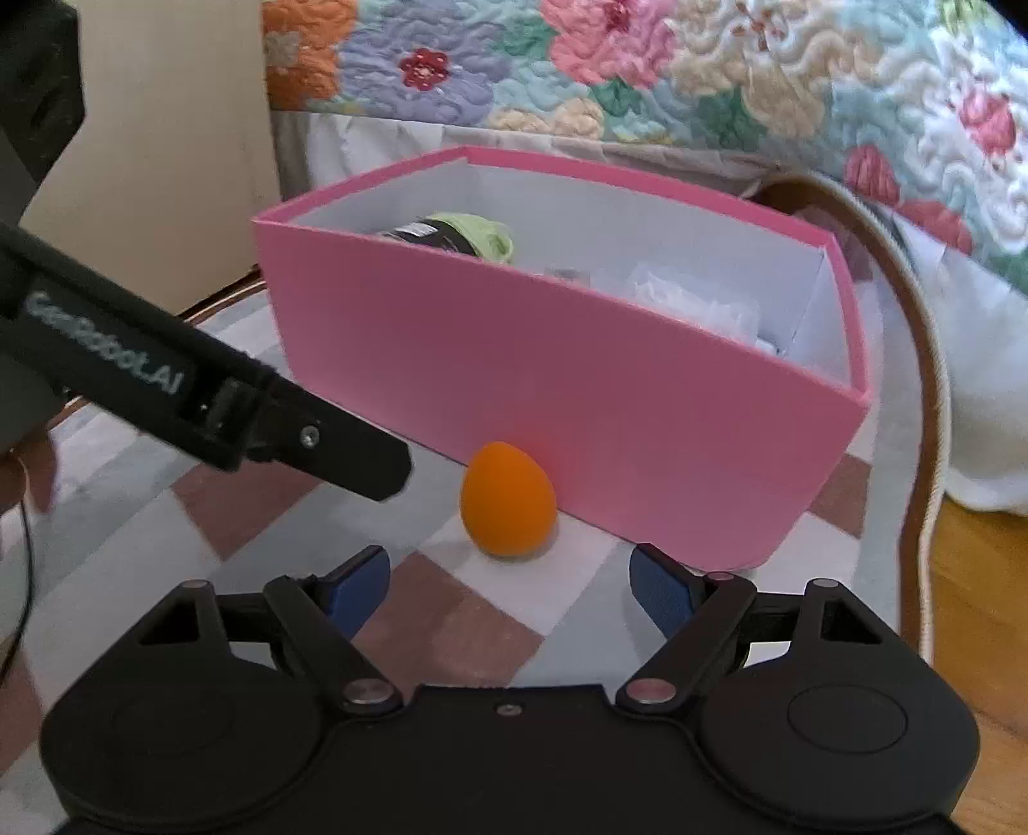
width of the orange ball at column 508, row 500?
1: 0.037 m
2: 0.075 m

1

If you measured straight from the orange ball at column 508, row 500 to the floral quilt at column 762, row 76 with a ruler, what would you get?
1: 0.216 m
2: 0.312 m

2

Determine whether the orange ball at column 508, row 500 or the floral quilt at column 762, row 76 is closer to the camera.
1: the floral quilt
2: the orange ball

2

